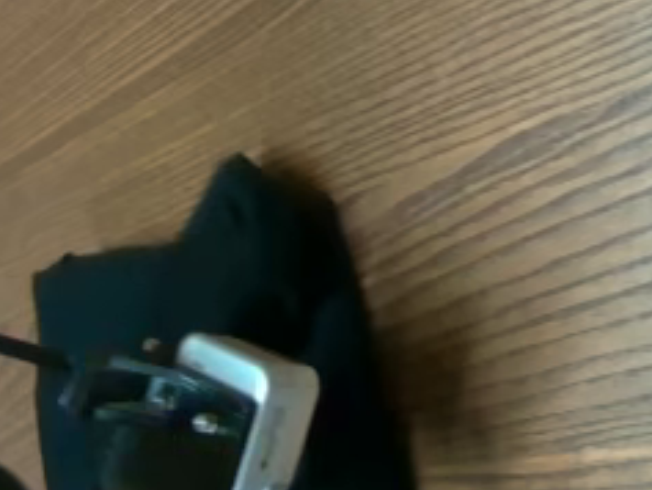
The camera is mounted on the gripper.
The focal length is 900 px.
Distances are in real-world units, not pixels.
[INFO] straight-line distance pixel [89, 103] to pixel [339, 238]: 0.184 m
[INFO] straight-line distance pixel [359, 309] to pixel [463, 384]: 0.058 m
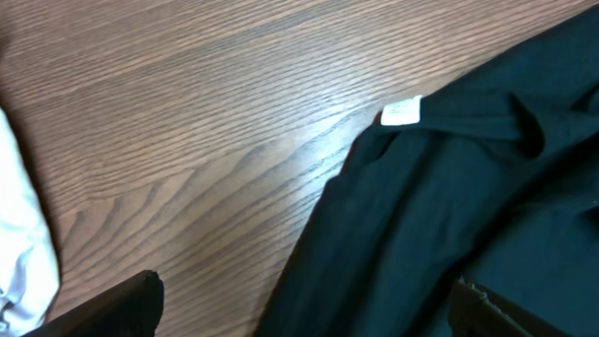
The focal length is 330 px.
[INFO] straight-line distance pixel [453, 21] to pixel [362, 243]: 0.199 m
[INFO] straight-line distance pixel [38, 91] to pixel [397, 219]: 0.294 m
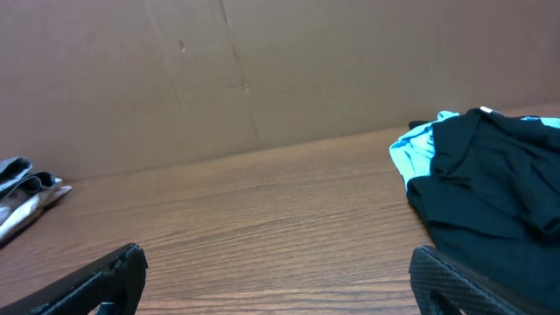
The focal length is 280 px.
[INFO] straight-line distance pixel [429, 231] to pixel [243, 278]: 0.223 m
[INFO] straight-line distance pixel [209, 198] to pixel [310, 46]: 0.351 m
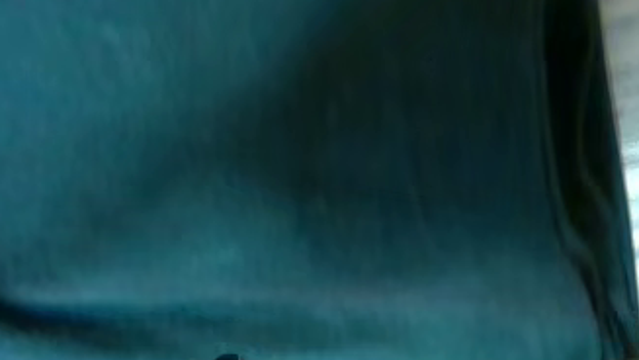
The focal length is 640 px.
[INFO] straight-line distance pixel [348, 130] to pixel [204, 53]: 0.036 m
[INFO] straight-line distance pixel [79, 8] to pixel [210, 229]: 0.061 m
